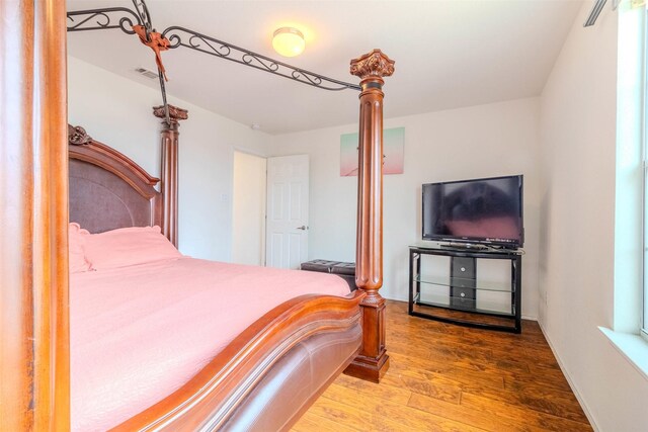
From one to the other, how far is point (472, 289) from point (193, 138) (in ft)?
12.3

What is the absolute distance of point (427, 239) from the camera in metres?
3.38

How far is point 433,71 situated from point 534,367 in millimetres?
2540

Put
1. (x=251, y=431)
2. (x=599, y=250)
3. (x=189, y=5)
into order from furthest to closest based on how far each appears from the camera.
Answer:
1. (x=189, y=5)
2. (x=599, y=250)
3. (x=251, y=431)

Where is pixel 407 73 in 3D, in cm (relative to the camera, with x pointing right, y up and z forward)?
(77, 131, 261)

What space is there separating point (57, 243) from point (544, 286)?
3536 mm

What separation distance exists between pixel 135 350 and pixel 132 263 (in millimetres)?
1504

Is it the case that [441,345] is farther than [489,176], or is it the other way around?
[489,176]

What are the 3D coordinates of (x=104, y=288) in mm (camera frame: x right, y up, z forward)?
(-1063, -354, 1375)

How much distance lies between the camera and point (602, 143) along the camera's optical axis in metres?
1.49

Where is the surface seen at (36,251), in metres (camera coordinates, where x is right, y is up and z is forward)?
(-0.35, -0.04, 0.35)

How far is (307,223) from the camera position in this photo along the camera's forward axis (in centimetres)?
439

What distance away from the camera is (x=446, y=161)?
140 inches

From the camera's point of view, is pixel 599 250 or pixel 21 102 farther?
pixel 599 250

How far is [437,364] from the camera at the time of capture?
7.00 feet

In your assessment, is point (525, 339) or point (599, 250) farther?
point (525, 339)

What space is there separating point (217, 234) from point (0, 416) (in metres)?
3.59

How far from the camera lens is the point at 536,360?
2.20 m

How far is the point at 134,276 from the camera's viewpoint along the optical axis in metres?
1.68

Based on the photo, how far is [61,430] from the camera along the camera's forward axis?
42 centimetres

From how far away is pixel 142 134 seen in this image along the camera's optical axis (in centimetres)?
288

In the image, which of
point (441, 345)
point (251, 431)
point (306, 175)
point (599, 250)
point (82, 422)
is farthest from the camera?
point (306, 175)

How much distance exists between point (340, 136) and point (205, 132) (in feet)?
6.12
